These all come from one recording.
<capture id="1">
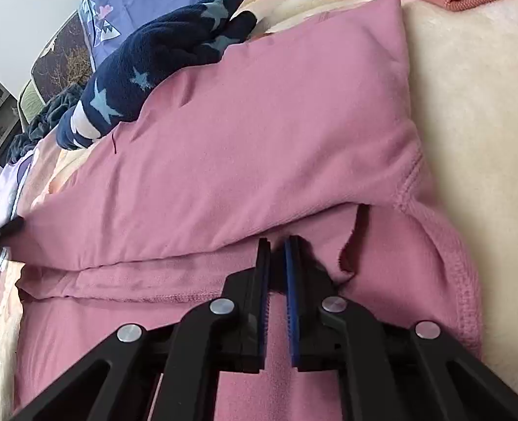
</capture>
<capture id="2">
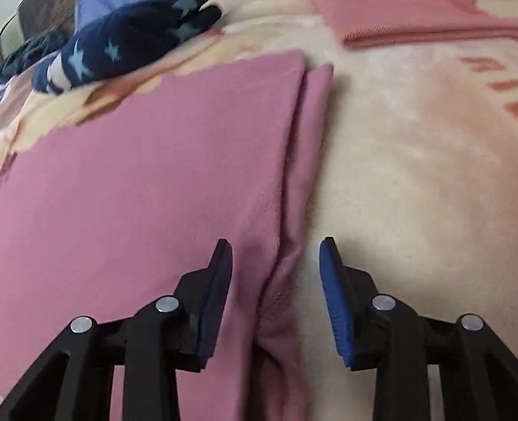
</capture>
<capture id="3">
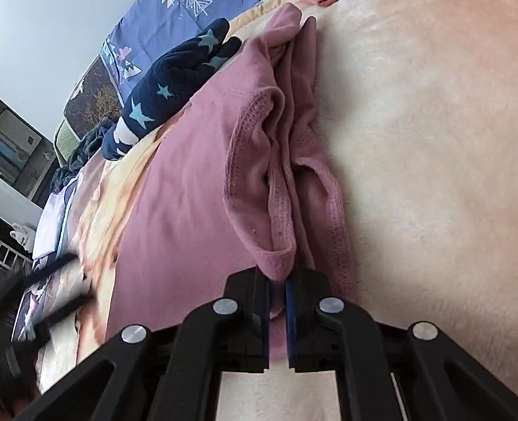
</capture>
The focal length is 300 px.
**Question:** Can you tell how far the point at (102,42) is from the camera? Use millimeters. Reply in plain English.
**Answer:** Depth: 1172 mm.

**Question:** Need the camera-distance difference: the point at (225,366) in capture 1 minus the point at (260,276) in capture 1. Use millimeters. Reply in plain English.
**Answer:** Just about -26 mm.

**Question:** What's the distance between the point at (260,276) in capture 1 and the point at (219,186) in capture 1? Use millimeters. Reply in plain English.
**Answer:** About 62 mm.

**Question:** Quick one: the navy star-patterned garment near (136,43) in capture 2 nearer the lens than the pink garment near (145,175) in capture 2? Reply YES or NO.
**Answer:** NO.

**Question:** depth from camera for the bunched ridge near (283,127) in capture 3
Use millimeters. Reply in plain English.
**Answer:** It's roughly 156 mm from the lens.

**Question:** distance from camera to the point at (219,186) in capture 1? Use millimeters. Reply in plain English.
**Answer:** Close to 147 mm.

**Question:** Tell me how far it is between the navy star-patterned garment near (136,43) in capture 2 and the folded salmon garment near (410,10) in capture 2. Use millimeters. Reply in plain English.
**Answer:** Around 300 mm, point to point.

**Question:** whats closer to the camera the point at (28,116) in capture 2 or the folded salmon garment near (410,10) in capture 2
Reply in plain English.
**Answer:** Going with the folded salmon garment near (410,10) in capture 2.

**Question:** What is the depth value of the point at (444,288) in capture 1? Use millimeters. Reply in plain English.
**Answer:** Its depth is about 79 mm.

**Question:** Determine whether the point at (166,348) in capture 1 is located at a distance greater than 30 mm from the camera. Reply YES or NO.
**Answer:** YES.

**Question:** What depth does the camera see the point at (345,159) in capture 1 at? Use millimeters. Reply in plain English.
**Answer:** Maybe 106 mm.

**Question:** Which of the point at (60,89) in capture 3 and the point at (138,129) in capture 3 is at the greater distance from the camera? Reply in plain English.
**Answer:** the point at (60,89) in capture 3

